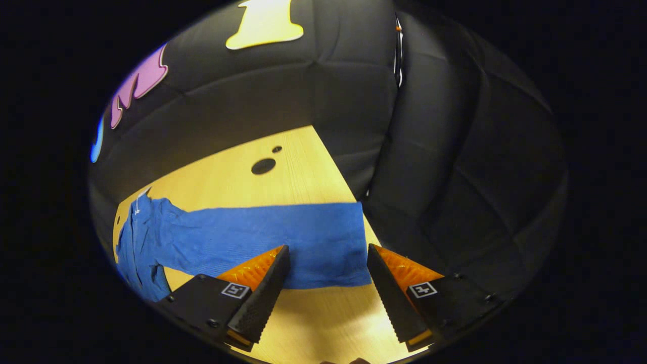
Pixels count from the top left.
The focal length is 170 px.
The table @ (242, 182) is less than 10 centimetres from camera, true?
no
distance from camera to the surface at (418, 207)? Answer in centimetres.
The surface at (418, 207) is at a depth of 58.0 centimetres.
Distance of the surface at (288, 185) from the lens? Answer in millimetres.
Measured from the camera, the surface at (288, 185) is 285 millimetres away.
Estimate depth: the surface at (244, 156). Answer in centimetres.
The surface at (244, 156) sits 37.1 centimetres from the camera.
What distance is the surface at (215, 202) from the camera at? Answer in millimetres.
Measured from the camera, the surface at (215, 202) is 270 millimetres away.
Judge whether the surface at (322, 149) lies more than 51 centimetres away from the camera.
no
